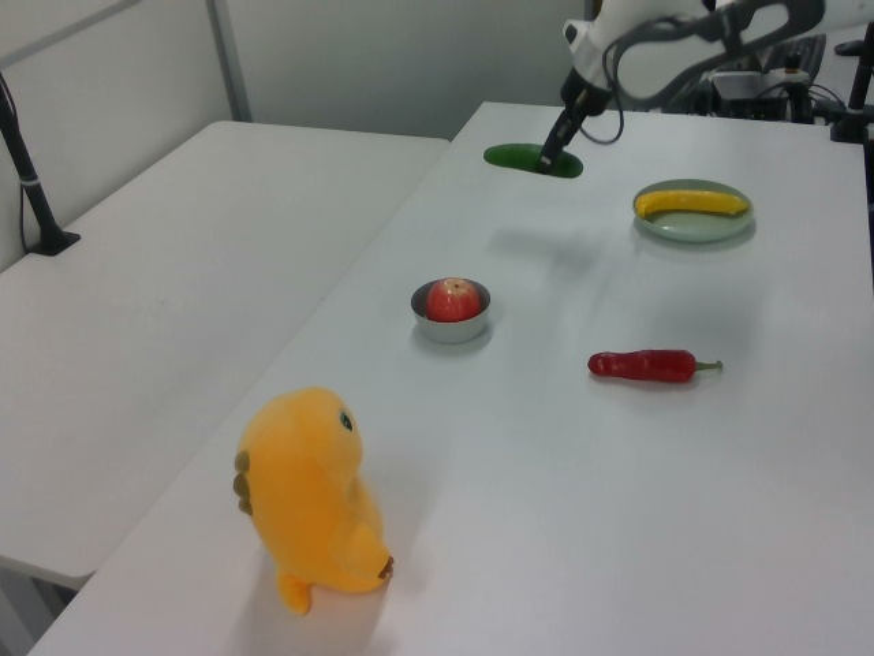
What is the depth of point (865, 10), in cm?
92.1
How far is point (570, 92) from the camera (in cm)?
122.2
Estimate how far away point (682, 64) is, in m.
1.011
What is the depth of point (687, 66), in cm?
100.9
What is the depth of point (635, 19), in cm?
110.2
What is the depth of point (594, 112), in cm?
123.0
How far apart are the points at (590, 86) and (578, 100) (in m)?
0.030
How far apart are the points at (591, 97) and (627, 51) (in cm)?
16.6
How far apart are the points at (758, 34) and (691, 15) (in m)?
0.149
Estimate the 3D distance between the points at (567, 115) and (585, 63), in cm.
8.7
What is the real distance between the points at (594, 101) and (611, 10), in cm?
13.6
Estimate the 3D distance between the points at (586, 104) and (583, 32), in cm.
10.0
